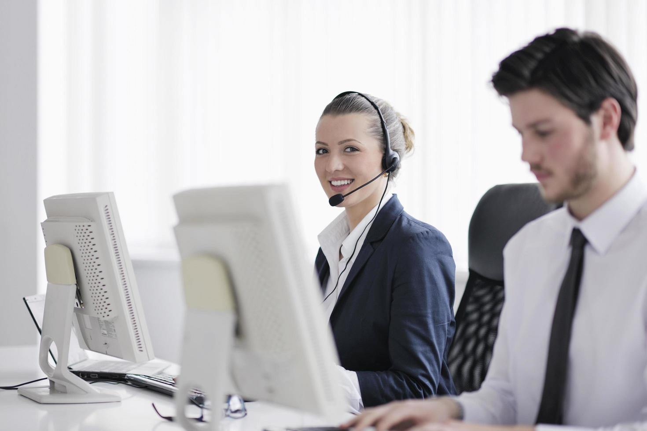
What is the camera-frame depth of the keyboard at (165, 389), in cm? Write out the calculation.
Edge pixels: (126, 374), (205, 398)
True size parallel to the image plane ~ 15.8 cm
Apparent size = sqrt((205 - 126)**2 + (398 - 374)**2) = 83 px
Focal length ~ 1450 px
Distance = focal length * true size / apparent size = 1450 * 15.8 / 83 = 276.0 cm
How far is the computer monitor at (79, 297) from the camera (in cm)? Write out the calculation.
Edge pixels: (110, 192), (82, 403)
True size parallel to the image plane ~ 39.8 cm
Apparent size = sqrt((110 - 82)**2 + (403 - 192)**2) = 213 px
Distance = focal length * true size / apparent size = 1450 * 39.8 / 213 = 270.9 cm
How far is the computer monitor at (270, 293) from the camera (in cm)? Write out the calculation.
Edge pixels: (214, 187), (215, 430)
True size parallel to the image plane ~ 37.8 cm
Apparent size = sqrt((215 - 214)**2 + (430 - 187)**2) = 243 px
Distance = focal length * true size / apparent size = 1450 * 37.8 / 243 = 225.6 cm
